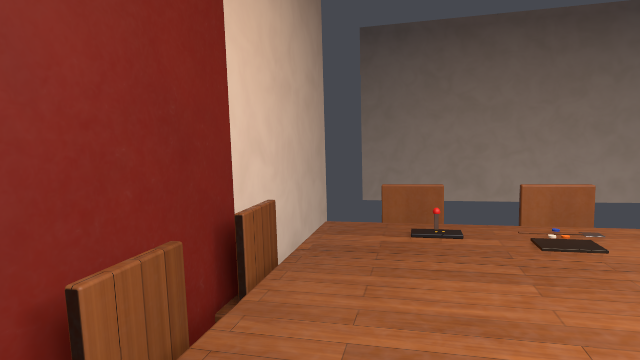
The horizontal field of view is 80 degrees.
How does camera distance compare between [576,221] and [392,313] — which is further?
[576,221]

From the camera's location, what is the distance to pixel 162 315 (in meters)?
1.15

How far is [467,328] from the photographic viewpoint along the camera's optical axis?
1.05 metres

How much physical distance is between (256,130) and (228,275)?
0.95 metres

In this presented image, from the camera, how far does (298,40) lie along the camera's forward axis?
329.1 cm

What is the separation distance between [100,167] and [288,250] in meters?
2.02

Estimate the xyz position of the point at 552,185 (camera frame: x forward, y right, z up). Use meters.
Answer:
(2.312, 1.398, -0.033)

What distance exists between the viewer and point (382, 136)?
760.8 centimetres

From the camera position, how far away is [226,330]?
1.08 metres

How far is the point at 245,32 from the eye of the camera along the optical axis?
227.6cm

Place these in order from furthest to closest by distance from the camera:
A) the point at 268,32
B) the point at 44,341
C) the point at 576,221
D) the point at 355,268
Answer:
the point at 268,32 → the point at 576,221 → the point at 355,268 → the point at 44,341

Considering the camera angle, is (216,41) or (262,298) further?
(216,41)

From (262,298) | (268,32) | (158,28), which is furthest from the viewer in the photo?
(268,32)

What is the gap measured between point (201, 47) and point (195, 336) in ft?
4.04

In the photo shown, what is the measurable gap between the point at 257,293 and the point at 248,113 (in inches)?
50.33

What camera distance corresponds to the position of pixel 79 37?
1.06 meters

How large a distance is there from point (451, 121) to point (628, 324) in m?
6.60

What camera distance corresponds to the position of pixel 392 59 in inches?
291.37

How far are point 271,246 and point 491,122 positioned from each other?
6291 millimetres

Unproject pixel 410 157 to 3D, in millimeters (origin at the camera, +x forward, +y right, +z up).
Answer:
(7521, 1770, 440)

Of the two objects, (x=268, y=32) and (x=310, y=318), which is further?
(x=268, y=32)

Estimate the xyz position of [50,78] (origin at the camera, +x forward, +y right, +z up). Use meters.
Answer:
(0.978, -0.686, 0.258)

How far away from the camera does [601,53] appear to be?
6557 millimetres
